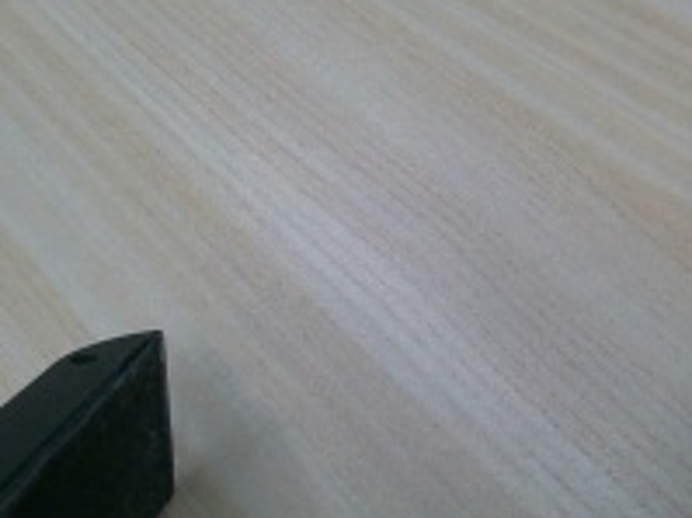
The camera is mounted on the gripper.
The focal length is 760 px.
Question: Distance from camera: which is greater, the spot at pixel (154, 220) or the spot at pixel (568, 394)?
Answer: spot at pixel (154, 220)

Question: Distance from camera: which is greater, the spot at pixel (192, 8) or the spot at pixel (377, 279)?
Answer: spot at pixel (192, 8)

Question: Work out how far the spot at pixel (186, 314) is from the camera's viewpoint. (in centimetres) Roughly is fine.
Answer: 12

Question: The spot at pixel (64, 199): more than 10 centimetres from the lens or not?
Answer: Yes.

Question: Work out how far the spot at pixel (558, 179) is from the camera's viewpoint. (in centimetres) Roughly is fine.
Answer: 13

